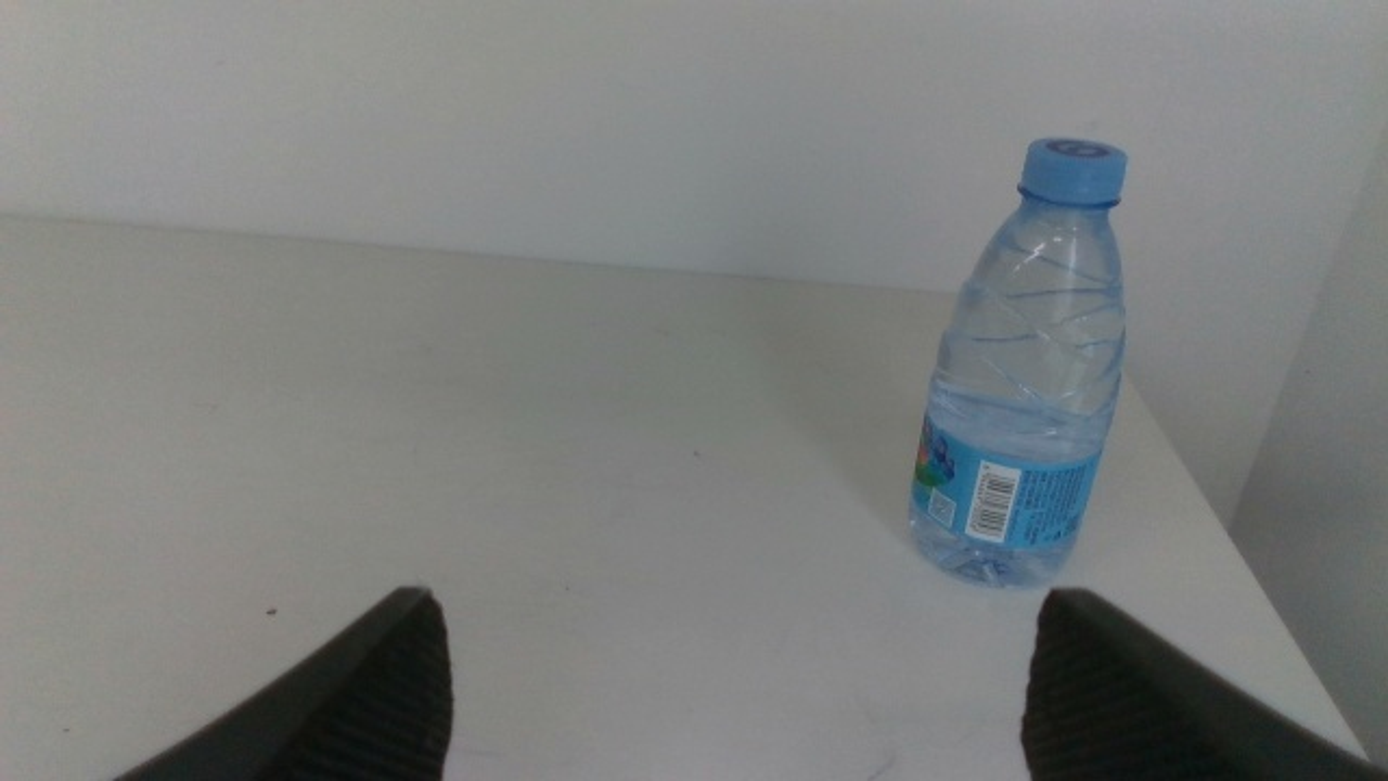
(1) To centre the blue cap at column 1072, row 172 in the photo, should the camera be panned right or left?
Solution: right
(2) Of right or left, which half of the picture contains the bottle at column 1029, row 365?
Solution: right
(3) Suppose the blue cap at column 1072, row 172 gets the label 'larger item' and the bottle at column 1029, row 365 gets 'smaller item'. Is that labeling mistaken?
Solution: yes
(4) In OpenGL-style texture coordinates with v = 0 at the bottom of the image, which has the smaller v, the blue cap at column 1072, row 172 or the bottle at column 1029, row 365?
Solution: the bottle
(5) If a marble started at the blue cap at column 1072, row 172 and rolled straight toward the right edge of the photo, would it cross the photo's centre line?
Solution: no
